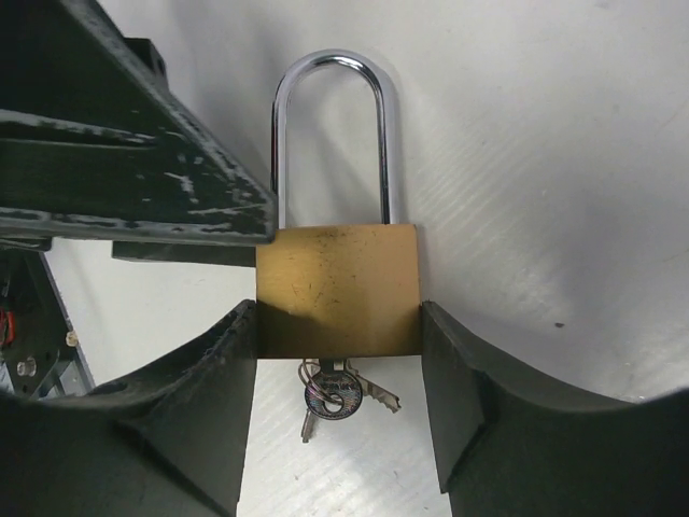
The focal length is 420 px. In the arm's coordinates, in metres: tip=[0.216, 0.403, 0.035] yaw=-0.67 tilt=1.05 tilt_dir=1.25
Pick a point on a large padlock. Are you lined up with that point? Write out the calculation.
Large padlock: at (338, 290)
Spot straight below the gripper: (342, 311)
Error right in the image ≈ 0.003 m
Error up in the image ≈ 0.007 m
Image right, in the arm's axes = (cos(yaw), sin(yaw)) = (cos(-0.67), sin(-0.67)) = (0.784, -0.621)
Image up, in the arm's axes = (-sin(yaw), cos(yaw)) = (0.621, 0.784)
Move = error right × image right + error up × image up = 0.003 × (0.784, -0.621) + 0.007 × (0.621, 0.784) = (0.007, 0.004) m
Goal = tip + move = (0.216, 0.403) + (0.007, 0.004) = (0.223, 0.407) m
Distance to move = √(0.007² + 0.004²) = 0.008 m
Lined up (within 0.02 m)? 0.008 < 0.02, so yes
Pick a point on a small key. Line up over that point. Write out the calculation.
Small key: at (379, 393)
Spot straight below the gripper: (342, 311)
Error right in the image ≈ 0.007 m
Error up in the image ≈ -0.031 m
Image right, in the arm's axes = (cos(yaw), sin(yaw)) = (cos(-0.67), sin(-0.67)) = (0.784, -0.621)
Image up, in the arm's axes = (-sin(yaw), cos(yaw)) = (0.621, 0.784)
Move = error right × image right + error up × image up = 0.007 × (0.784, -0.621) + (-0.031) × (0.621, 0.784) = (-0.014, -0.029) m
Goal = tip + move = (0.216, 0.403) + (-0.014, -0.029) = (0.202, 0.374) m
Distance to move = √((-0.014)² + (-0.029)²) = 0.032 m
Lined up to begin with (within 0.02 m)? 0.032 ≥ 0.02, so no
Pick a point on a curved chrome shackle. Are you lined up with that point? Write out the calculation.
Curved chrome shackle: at (377, 78)
Spot straight below the gripper: (342, 311)
Error right in the image ≈ 0.008 m
Error up in the image ≈ 0.090 m
Image right, in the arm's axes = (cos(yaw), sin(yaw)) = (cos(-0.67), sin(-0.67)) = (0.784, -0.621)
Image up, in the arm's axes = (-sin(yaw), cos(yaw)) = (0.621, 0.784)
Move = error right × image right + error up × image up = 0.008 × (0.784, -0.621) + 0.090 × (0.621, 0.784) = (0.062, 0.066) m
Goal = tip + move = (0.216, 0.403) + (0.062, 0.066) = (0.278, 0.469) m
Distance to move = √(0.062² + 0.066²) = 0.091 m
Lined up (within 0.02 m)? 0.091 ≥ 0.02, so no
